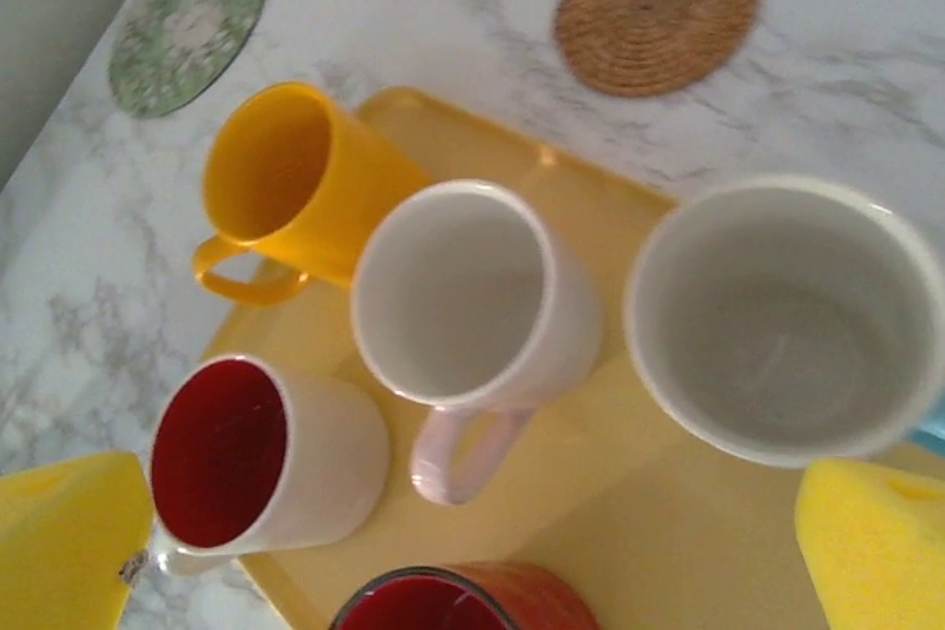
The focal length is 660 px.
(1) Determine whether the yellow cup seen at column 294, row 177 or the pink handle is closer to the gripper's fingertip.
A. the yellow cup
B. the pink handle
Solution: B
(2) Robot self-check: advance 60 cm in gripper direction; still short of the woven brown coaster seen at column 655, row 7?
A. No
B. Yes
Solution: A
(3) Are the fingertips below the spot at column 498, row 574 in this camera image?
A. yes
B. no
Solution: B
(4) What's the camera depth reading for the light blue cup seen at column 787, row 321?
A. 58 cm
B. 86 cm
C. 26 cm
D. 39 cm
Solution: C
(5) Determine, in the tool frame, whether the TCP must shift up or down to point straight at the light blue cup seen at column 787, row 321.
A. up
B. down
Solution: B
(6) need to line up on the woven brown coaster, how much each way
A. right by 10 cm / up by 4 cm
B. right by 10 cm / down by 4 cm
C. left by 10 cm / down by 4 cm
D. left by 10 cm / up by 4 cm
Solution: A
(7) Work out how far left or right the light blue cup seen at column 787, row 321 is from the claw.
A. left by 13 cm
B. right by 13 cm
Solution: B
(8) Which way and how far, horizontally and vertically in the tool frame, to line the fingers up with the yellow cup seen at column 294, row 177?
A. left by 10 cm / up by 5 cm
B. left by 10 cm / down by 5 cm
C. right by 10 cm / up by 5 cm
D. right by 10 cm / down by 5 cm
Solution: B
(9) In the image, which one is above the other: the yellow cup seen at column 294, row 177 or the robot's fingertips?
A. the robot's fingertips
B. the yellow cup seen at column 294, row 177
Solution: B
